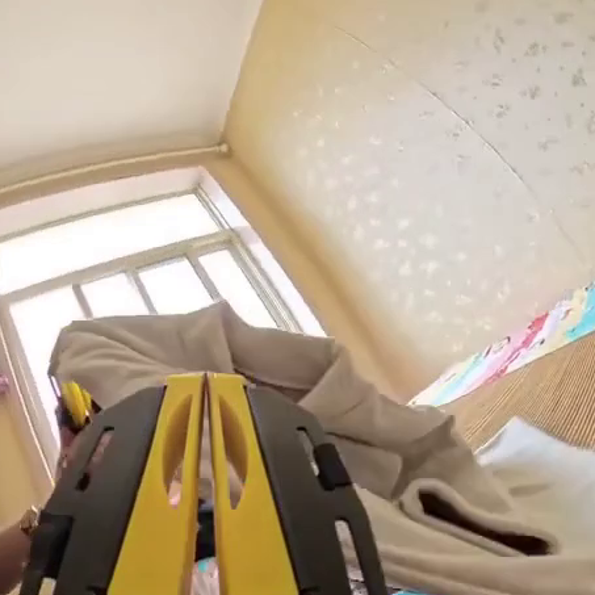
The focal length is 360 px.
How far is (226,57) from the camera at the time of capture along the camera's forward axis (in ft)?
9.16

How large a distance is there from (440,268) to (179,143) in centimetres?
259.3

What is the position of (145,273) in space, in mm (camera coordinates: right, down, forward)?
(-1249, -234, 2889)

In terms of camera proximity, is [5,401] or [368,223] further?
[368,223]

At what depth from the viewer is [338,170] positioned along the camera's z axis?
270.5cm

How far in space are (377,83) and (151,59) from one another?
1678 millimetres

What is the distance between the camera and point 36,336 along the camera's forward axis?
229.9 cm

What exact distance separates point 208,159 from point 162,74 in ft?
3.20

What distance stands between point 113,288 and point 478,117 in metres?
2.84

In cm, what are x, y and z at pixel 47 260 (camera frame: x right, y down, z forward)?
(-210.6, -42.1, 268.8)

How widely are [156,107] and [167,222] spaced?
1.07 m

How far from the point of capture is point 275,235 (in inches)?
125.58

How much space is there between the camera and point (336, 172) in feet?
8.92

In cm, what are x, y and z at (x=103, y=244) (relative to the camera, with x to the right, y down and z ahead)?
(-169.1, -53.8, 297.2)

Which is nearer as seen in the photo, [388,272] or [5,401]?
[5,401]

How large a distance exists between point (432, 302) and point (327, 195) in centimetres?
110.9

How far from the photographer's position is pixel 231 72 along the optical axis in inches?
116.62

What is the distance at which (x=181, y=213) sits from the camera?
3.45 meters

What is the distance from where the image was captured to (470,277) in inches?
87.53

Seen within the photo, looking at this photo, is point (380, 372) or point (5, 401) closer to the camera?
point (5, 401)

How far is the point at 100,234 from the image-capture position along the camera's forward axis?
3.02 meters
